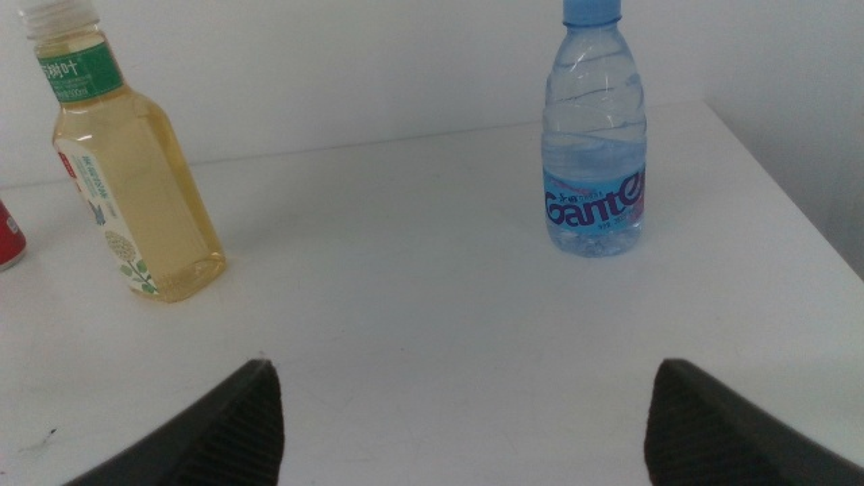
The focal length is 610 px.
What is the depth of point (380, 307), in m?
0.398
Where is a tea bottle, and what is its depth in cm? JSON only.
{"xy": [128, 176], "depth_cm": 38.5}
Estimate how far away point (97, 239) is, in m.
0.543
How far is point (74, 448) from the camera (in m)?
0.329
